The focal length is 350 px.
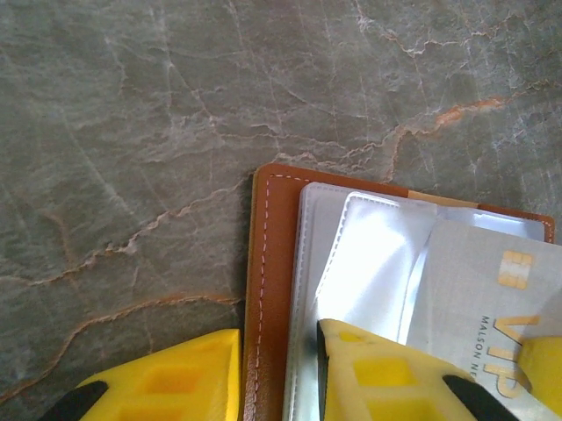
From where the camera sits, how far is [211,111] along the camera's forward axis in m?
0.09

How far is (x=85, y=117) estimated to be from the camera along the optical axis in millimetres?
79

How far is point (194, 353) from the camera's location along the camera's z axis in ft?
0.24

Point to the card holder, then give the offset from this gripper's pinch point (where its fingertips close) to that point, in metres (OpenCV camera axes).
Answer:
(266, 289), offset (-0.004, -0.014, -0.001)

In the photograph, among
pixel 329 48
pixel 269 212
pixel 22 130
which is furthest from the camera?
pixel 329 48

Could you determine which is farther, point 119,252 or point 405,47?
point 405,47

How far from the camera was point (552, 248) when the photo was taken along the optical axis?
0.11m

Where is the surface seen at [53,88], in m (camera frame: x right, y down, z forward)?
(-0.050, -0.027, 0.076)

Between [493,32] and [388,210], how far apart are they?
0.12 m

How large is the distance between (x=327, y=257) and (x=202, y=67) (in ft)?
0.20

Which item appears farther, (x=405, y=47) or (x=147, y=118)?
(x=405, y=47)

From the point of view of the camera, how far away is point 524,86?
0.18 meters

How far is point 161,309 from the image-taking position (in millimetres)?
85

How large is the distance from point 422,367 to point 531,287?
2.63 inches

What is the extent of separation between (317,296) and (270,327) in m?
0.01

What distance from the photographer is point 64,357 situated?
75 mm

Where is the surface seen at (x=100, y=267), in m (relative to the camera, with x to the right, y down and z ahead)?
(-0.041, 0.013, 0.079)

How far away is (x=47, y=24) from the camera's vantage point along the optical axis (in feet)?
0.25
